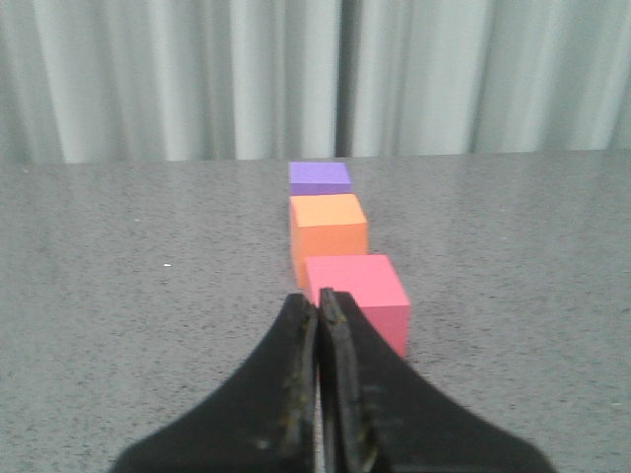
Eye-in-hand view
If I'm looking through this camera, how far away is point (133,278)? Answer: approximately 0.424 m
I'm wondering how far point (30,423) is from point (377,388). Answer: approximately 0.294 m
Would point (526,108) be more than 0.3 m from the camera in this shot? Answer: yep
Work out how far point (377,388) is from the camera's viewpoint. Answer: approximately 0.074 m
